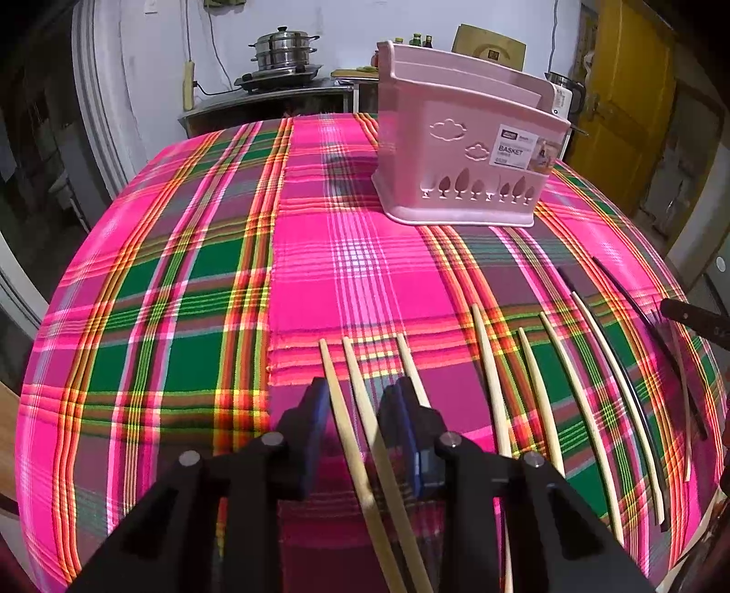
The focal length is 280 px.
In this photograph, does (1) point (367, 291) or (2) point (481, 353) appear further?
(1) point (367, 291)

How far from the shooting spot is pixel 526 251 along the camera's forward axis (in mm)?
193

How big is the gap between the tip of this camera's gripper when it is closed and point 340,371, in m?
0.012

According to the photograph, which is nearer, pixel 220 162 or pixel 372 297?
pixel 372 297

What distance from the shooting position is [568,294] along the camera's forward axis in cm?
16.9

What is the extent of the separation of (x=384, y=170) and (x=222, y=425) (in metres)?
0.219

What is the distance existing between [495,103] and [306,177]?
0.614ft

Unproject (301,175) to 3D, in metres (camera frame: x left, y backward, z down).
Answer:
(0.059, -0.253, -0.138)

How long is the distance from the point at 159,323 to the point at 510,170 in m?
0.274

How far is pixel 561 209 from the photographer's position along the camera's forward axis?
249mm

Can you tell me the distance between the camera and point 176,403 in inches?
4.61

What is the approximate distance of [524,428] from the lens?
0.115 m

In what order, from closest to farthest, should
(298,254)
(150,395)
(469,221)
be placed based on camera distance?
(150,395)
(298,254)
(469,221)

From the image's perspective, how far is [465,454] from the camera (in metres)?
0.068

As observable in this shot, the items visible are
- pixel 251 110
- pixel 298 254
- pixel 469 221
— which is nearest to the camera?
pixel 298 254

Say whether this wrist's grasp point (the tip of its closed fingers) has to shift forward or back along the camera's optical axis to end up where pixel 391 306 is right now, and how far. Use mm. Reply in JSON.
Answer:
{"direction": "forward", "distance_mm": 27}

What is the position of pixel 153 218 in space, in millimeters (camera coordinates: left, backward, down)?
(216, -220, -98)

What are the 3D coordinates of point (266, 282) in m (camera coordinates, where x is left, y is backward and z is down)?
(0.059, -0.166, -0.019)

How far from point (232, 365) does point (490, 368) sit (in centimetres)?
13.3

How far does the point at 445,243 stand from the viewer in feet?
0.630

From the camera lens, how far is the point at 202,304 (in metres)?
0.155

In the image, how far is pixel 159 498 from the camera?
4.5 centimetres

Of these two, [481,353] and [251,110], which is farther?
[251,110]

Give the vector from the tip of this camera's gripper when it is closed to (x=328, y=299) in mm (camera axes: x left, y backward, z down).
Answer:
(18, -29, -43)

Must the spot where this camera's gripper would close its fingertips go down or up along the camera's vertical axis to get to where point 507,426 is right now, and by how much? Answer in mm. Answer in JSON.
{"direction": "down", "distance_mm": 19}

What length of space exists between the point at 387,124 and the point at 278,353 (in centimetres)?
18.3

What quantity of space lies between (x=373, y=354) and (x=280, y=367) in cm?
4.7
